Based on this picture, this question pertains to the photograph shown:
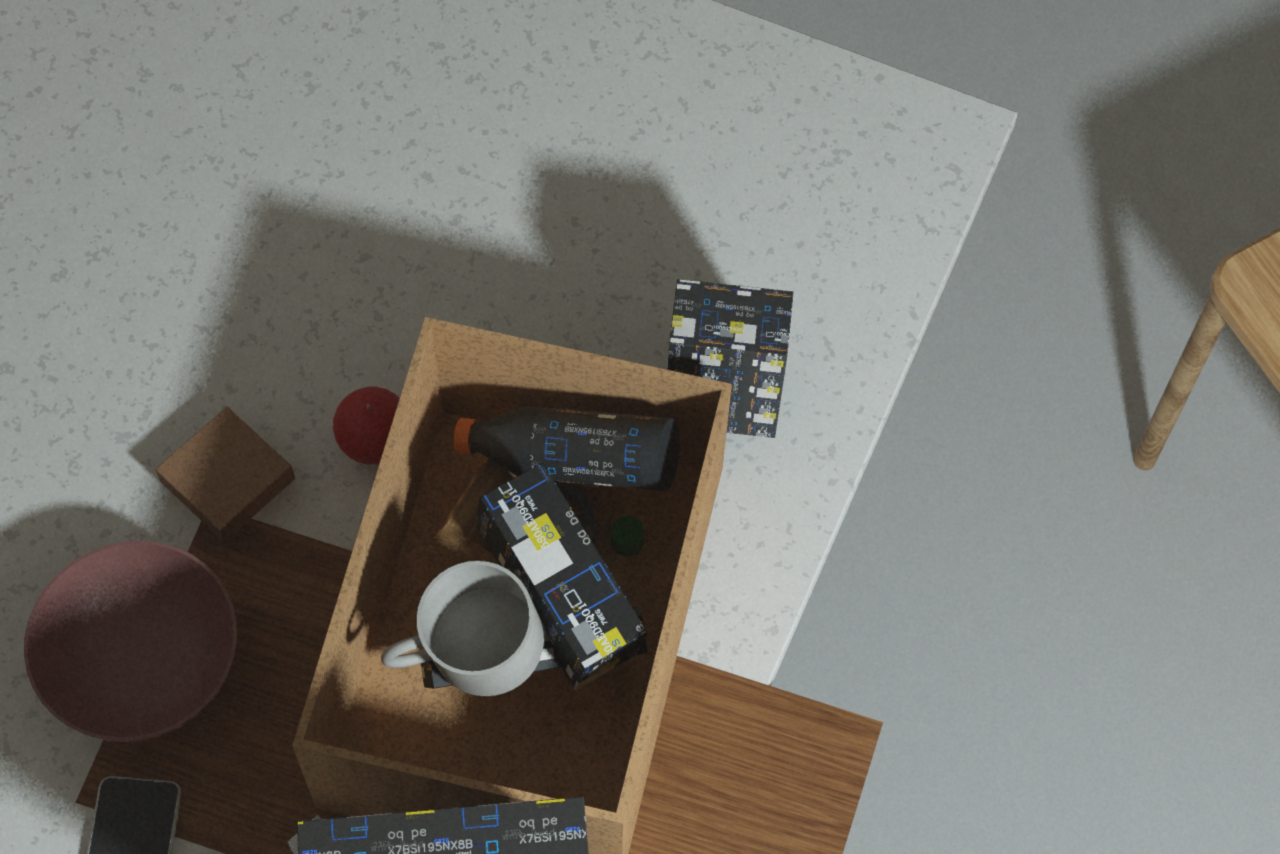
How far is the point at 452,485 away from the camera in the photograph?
7.078 feet

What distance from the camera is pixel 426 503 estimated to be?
215.0 centimetres

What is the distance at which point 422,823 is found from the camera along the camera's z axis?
5.562 ft

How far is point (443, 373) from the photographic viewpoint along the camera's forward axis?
2.114 metres

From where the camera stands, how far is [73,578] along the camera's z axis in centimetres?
206.9

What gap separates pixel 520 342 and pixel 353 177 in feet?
1.151

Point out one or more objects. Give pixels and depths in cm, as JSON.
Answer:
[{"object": "cap", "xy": [627, 536], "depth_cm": 211.3}]

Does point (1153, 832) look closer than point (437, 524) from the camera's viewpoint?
No

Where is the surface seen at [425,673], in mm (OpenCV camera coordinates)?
(-174, 200, 1998)

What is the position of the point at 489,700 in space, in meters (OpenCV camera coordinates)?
(-0.127, 0.230, 2.075)

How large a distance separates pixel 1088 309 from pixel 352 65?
1.146m

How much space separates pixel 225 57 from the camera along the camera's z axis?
2.346 meters

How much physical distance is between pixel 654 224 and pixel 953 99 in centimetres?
31.6

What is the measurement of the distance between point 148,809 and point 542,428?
45.1 centimetres

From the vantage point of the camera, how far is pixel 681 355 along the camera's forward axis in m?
2.057

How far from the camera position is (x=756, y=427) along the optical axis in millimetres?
2168

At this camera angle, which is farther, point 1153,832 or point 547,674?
point 1153,832
